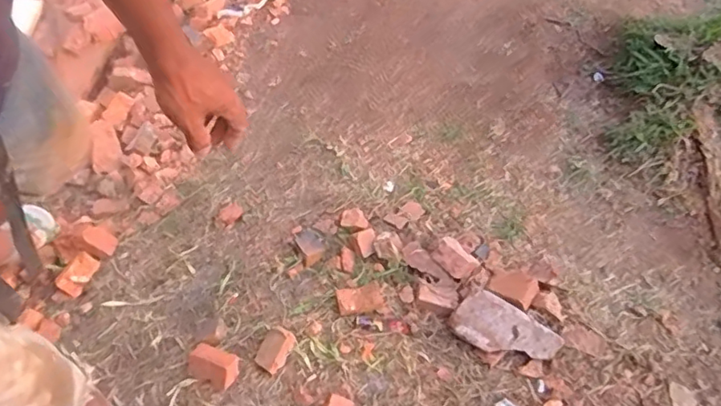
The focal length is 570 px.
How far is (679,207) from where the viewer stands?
3.662 feet

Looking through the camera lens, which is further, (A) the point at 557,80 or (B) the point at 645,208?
(A) the point at 557,80

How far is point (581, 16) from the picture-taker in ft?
4.722

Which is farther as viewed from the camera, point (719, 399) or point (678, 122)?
point (678, 122)

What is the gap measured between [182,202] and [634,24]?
1120mm

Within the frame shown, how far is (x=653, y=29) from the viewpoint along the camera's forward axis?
50.46 inches

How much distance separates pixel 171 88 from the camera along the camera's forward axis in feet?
1.713

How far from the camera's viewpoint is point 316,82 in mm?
1380

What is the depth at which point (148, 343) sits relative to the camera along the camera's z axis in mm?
1063

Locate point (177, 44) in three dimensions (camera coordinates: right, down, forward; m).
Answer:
(-0.161, -0.139, 0.499)

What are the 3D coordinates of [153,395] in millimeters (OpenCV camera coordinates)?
(-368, 342, 1013)

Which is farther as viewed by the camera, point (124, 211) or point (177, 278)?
point (124, 211)

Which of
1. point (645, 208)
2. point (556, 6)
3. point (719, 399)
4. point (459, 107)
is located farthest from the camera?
point (556, 6)

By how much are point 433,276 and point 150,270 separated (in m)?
0.569

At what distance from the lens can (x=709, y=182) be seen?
111.9 cm

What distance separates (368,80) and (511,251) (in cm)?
52.4

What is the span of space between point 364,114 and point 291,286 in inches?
17.39

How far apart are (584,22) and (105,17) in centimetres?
120.5

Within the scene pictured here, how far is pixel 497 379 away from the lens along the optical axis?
987mm

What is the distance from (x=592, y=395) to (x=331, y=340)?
0.464m

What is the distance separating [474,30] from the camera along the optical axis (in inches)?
56.64

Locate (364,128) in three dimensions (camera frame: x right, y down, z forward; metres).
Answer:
(0.008, -0.166, 1.271)

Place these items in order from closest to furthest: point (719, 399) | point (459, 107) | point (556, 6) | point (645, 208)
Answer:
point (719, 399) → point (645, 208) → point (459, 107) → point (556, 6)
